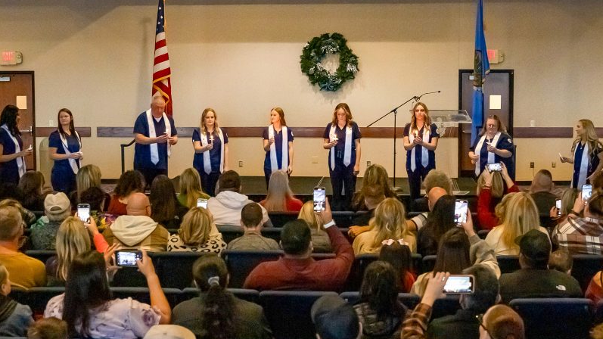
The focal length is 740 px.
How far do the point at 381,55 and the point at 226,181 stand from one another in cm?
608

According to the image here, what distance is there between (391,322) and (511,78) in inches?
352

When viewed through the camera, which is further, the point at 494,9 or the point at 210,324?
the point at 494,9

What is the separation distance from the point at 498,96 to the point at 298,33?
3.28 m

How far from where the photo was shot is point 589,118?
11.4m

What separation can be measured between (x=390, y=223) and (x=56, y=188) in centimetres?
501

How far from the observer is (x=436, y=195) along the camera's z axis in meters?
5.41

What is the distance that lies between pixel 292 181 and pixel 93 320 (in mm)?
8166

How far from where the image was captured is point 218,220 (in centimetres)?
583

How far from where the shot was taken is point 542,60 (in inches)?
447

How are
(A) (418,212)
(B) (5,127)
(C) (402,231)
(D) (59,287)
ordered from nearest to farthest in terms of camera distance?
1. (D) (59,287)
2. (C) (402,231)
3. (A) (418,212)
4. (B) (5,127)

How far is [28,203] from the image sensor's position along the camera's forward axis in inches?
244

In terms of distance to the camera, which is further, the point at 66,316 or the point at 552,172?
the point at 552,172

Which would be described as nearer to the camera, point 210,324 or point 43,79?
point 210,324

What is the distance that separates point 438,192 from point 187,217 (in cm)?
184

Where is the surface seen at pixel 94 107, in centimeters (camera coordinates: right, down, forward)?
(-333, -99, 1201)

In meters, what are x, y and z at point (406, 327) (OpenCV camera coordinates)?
(0.39, 0.59, 2.78)

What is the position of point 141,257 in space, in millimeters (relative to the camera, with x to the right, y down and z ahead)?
(-738, 407, 3466)

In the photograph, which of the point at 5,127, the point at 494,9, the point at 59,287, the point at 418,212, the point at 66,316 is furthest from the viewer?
the point at 494,9

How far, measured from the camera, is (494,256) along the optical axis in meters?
4.25

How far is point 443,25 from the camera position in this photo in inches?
447

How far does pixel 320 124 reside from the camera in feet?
38.4

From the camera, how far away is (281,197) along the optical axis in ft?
20.8
